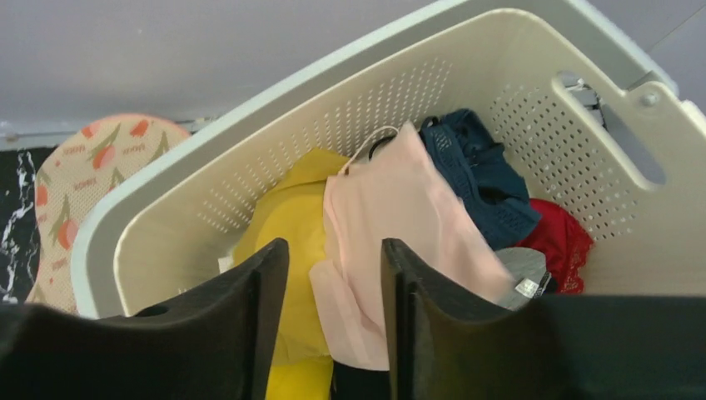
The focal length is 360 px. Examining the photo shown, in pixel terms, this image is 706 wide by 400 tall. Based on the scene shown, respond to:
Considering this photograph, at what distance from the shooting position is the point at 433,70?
306 millimetres

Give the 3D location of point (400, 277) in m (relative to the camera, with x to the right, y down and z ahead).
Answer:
(0.013, 0.021, 0.102)

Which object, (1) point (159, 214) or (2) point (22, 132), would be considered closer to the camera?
(1) point (159, 214)

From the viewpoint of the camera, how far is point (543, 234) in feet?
1.110

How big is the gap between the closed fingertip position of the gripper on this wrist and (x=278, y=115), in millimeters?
125

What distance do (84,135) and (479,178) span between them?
1.329ft

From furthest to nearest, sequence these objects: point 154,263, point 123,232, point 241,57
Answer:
point 241,57
point 154,263
point 123,232

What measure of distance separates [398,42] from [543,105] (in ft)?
0.500

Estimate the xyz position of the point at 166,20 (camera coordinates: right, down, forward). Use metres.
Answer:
(-0.158, -0.155, 0.302)

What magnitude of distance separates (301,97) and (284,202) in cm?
10.9

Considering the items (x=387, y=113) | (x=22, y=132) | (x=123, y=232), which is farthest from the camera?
(x=22, y=132)

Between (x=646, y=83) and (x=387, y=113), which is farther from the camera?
(x=387, y=113)

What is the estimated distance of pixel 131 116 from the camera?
380 mm

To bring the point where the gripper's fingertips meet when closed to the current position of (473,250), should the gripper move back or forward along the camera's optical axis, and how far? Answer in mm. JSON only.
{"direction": "forward", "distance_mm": 78}

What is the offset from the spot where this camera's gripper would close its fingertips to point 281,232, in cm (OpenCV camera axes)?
(-5.3, 0.7, 15.8)

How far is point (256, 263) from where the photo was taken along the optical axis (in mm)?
108

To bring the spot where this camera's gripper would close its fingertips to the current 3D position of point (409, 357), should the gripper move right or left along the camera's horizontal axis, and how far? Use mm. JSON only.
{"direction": "right", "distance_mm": 23}

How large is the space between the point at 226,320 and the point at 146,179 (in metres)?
0.166

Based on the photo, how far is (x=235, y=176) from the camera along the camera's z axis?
0.264m

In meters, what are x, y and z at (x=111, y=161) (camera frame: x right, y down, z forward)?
(-0.243, -0.043, 0.359)

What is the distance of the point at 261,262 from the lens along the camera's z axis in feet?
0.359

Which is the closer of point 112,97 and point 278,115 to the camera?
point 278,115

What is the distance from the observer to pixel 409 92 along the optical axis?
321 millimetres

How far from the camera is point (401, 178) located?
264 millimetres

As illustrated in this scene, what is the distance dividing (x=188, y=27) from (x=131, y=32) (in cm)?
4.8

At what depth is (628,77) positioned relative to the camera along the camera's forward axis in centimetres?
24.3

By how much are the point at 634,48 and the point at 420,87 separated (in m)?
0.152
